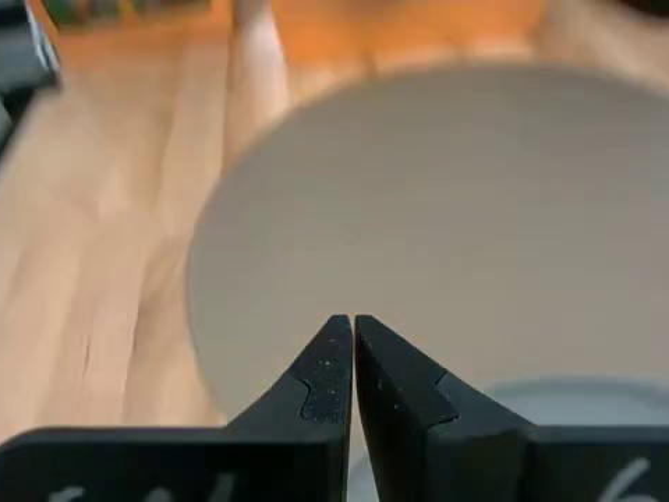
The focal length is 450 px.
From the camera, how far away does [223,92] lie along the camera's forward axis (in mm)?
401

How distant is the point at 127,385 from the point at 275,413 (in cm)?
19.0

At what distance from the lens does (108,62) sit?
463mm

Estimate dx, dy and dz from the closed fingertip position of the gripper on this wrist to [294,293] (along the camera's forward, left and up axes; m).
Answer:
(0.134, 0.027, -0.004)

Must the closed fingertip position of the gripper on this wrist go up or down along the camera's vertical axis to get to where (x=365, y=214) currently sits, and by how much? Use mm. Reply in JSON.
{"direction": "up", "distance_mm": 42}

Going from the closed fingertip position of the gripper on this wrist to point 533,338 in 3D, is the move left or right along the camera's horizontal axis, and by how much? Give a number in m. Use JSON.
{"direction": "right", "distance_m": 0.089}

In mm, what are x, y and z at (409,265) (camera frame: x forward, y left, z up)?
(248, -40, -8)

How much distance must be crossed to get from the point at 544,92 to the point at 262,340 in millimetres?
287

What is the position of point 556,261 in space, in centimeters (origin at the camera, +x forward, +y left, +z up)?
(24.6, -11.8, -0.6)

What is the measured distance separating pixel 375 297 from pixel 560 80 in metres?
0.26

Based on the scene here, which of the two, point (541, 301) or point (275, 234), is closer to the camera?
point (541, 301)

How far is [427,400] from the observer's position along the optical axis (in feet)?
0.21

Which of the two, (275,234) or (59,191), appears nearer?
(275,234)

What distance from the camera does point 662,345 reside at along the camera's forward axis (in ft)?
0.70

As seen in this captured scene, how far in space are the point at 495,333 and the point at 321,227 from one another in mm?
114

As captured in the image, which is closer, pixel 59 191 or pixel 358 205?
pixel 358 205

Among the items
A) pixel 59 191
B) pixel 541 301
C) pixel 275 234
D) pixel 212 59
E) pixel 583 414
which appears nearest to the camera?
pixel 583 414

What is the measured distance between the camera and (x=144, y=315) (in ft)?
0.81

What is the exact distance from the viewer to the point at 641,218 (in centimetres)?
26.2

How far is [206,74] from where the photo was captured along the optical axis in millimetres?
425

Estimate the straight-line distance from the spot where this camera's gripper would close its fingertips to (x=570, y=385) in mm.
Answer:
143

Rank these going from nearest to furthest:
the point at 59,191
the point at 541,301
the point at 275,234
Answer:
the point at 541,301 → the point at 275,234 → the point at 59,191

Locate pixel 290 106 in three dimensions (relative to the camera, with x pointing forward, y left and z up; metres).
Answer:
(0.375, 0.037, 0.119)

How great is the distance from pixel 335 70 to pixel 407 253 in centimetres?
23.0

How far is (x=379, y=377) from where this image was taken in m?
0.08

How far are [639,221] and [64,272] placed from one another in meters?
0.34

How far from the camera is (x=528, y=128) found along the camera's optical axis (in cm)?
32.5
